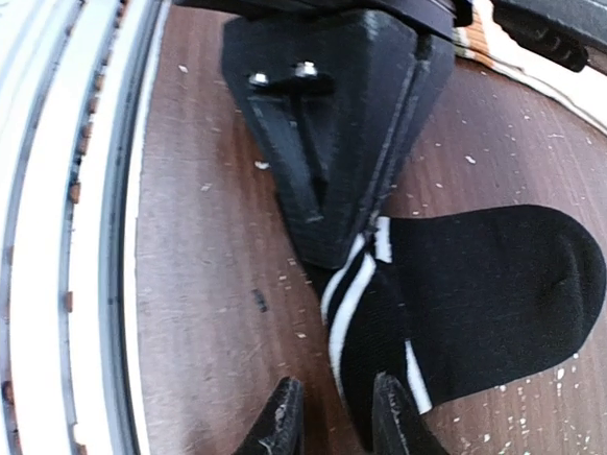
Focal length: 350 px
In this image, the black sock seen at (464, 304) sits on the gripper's right.
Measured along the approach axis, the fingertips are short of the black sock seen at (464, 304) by 4.5 cm.
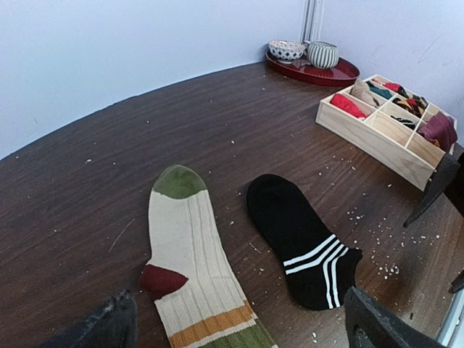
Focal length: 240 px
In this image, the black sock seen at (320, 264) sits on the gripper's right.
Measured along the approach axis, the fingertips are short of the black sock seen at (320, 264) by 12.8 cm.
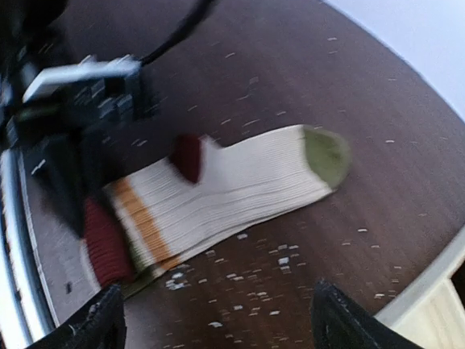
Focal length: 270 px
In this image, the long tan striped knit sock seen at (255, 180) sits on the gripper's right.
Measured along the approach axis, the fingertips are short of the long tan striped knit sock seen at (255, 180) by 15.5 cm.
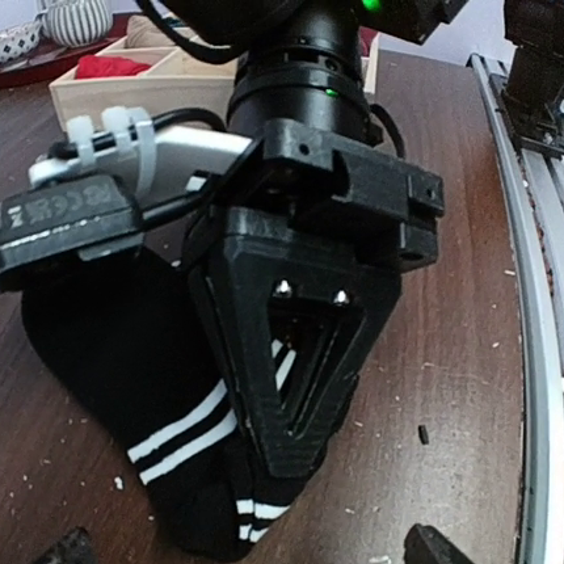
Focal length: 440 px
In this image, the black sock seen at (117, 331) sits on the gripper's left.
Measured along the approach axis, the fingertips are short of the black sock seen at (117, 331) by 10.8 cm.
